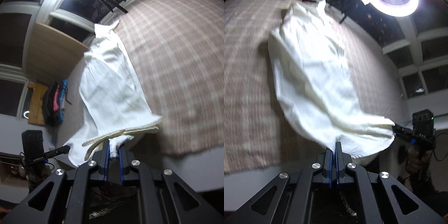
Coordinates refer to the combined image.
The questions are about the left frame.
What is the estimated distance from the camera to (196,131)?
124 mm

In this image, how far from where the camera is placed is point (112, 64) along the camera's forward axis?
0.972 ft

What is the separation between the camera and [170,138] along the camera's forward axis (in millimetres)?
158

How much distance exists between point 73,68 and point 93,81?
0.49 m

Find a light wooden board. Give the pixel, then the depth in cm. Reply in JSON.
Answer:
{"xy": [53, 51], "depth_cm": 54.2}

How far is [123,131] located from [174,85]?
129 millimetres

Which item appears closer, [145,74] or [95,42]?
[145,74]

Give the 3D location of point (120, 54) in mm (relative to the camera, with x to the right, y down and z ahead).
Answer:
(26, -173, 284)

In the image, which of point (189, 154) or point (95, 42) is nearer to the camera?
point (189, 154)

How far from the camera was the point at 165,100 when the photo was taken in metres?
0.18

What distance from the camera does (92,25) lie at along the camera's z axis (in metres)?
0.50

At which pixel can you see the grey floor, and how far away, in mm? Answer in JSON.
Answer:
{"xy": [72, 89], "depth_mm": 588}

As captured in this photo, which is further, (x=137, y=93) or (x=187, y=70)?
(x=137, y=93)

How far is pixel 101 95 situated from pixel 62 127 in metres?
0.47

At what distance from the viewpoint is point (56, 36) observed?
0.44 metres

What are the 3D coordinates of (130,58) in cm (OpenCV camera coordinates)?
(5.2, -14.9, 26.6)

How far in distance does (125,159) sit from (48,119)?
0.76 meters

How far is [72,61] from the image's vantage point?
634mm

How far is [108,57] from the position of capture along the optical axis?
1.015 feet
